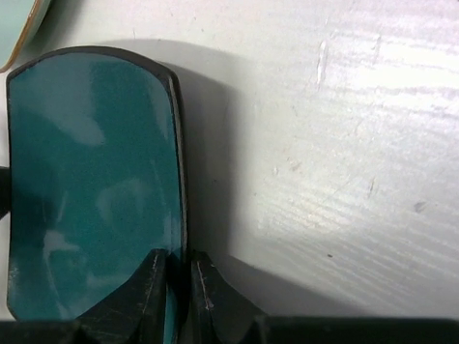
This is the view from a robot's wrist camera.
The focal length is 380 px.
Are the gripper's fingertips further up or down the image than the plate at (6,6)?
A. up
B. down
B. down
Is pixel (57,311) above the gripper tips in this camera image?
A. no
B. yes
A. no
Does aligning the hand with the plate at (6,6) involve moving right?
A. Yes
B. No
B. No
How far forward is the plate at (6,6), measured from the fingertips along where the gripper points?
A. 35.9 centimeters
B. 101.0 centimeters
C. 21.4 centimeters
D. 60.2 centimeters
C. 21.4 centimeters
